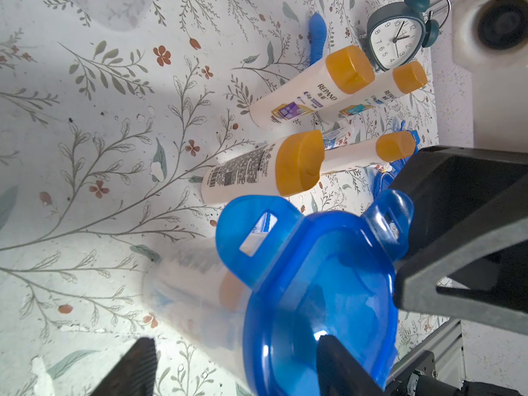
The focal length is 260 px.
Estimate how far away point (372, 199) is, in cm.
40.8
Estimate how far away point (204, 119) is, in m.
0.25
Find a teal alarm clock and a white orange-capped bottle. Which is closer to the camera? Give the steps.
Teal alarm clock: pixel (398, 28), depth: about 41.3 cm
White orange-capped bottle: pixel (339, 75), depth: about 21.0 cm
Compare the depths: 21.0 < 41.3
Answer: white orange-capped bottle
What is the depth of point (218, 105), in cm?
25.8
